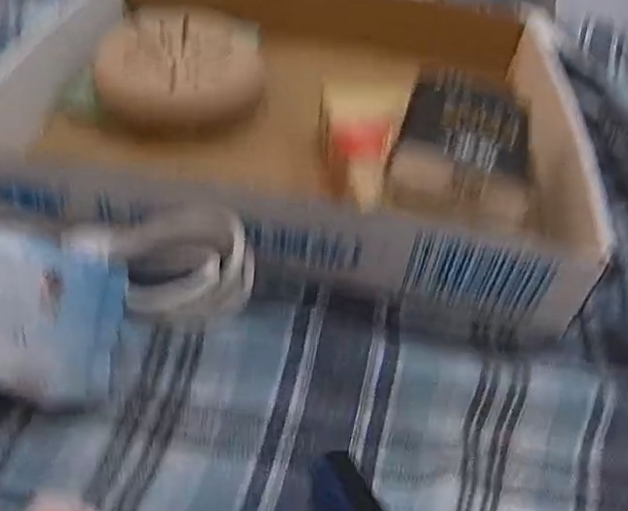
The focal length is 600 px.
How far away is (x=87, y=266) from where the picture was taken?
15.8 centimetres

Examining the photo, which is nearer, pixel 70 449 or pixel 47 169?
pixel 70 449

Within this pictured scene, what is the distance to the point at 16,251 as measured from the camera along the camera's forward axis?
157mm

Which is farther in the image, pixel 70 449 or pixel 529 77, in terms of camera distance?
pixel 529 77

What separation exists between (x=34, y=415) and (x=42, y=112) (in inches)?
6.22

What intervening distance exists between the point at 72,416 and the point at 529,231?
0.188 metres

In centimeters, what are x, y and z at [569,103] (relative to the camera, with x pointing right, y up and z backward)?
(11.2, 6.4, -23.5)

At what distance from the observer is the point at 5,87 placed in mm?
227

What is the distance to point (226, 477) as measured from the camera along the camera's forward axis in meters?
0.160

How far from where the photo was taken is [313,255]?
0.199 metres

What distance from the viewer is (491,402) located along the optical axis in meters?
0.178

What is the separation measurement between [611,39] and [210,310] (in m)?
0.362

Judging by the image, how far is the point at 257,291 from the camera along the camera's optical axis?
0.208 metres

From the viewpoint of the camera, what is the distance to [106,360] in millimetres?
167

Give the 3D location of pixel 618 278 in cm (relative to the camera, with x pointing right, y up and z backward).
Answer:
(12.6, -0.6, -22.2)

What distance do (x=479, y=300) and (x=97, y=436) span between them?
132 mm

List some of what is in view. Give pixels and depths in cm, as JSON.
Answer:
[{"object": "cardboard tray", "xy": [255, 216], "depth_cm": 18.9}, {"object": "blue plaid cloth", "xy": [342, 387], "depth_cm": 18.0}, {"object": "round beige cushion", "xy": [181, 75], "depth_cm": 25.8}]
